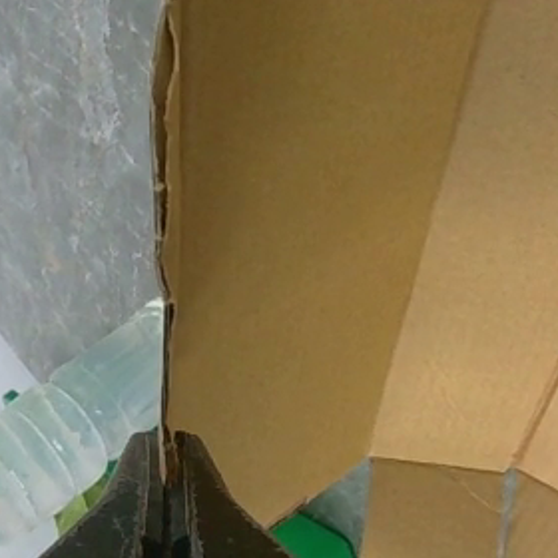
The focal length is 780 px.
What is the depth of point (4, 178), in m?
0.568
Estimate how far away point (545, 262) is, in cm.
20.4
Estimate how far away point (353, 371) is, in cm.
21.7
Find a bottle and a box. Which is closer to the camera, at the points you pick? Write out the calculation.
Bottle: at (46, 449), depth ≈ 39.9 cm
Box: at (489, 126), depth ≈ 19.0 cm
Comparison: 19.0 < 39.9
Closer to the camera: box
